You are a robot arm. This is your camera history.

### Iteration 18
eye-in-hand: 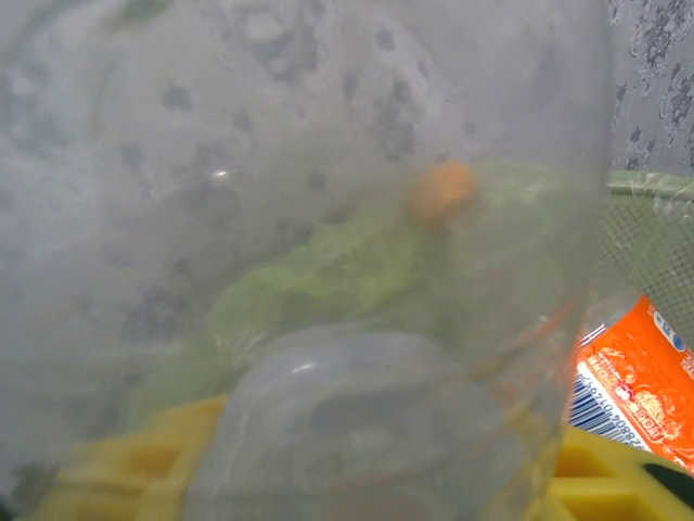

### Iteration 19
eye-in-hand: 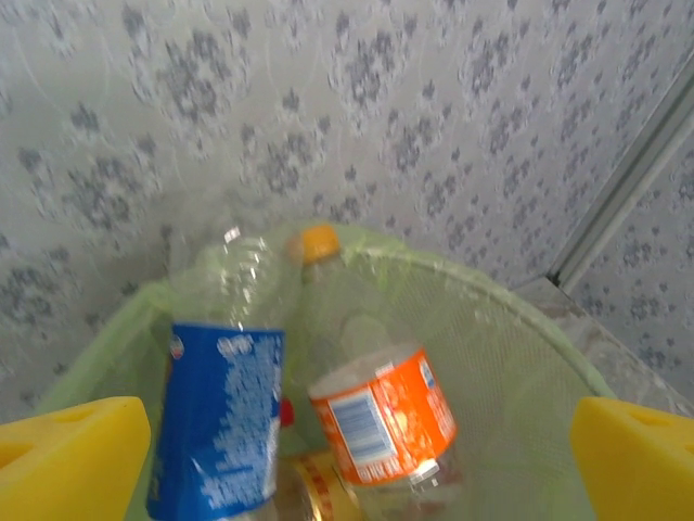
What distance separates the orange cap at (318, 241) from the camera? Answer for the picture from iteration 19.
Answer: approximately 23.5cm
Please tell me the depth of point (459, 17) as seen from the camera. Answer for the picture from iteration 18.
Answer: approximately 23.7cm
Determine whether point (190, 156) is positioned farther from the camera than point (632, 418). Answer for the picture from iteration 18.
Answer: yes
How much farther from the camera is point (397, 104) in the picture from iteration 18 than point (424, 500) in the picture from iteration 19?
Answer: 3.4cm
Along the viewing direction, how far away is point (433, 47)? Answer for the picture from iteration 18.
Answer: approximately 24.0cm
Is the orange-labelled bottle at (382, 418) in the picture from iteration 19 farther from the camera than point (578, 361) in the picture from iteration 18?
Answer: yes
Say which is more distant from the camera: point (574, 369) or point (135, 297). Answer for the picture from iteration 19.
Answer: point (574, 369)
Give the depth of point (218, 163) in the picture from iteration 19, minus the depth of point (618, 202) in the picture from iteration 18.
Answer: 7.9cm
